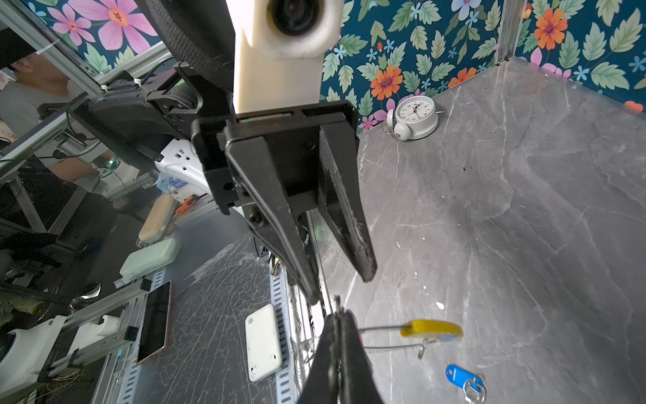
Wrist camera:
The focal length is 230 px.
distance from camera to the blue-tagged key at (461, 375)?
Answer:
33.1 centimetres, roughly.
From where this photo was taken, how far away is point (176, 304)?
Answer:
Point (176, 304) sits about 57.6 centimetres away.
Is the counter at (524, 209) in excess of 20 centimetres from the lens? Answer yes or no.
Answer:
yes
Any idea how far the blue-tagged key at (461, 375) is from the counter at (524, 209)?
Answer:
Just about 29.7 centimetres.
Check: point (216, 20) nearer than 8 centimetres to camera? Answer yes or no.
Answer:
no
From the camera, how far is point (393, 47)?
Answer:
I'd estimate 64.0 centimetres.
